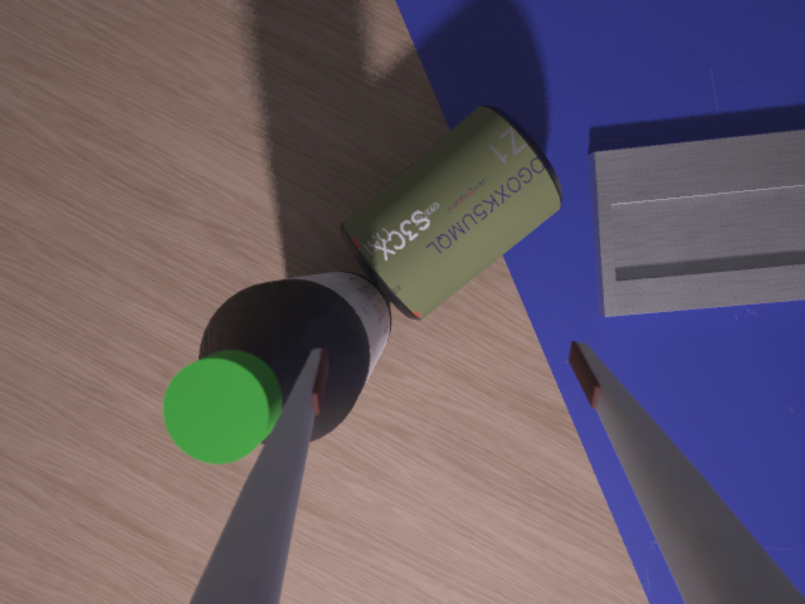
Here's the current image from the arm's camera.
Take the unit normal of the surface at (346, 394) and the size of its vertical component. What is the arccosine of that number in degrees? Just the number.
64

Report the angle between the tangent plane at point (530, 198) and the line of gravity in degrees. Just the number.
56

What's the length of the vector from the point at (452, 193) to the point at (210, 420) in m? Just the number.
0.170

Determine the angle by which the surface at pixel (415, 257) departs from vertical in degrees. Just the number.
79

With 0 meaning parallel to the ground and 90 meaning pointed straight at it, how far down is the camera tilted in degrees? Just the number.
84

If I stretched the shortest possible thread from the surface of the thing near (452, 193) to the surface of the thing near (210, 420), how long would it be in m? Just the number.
0.008

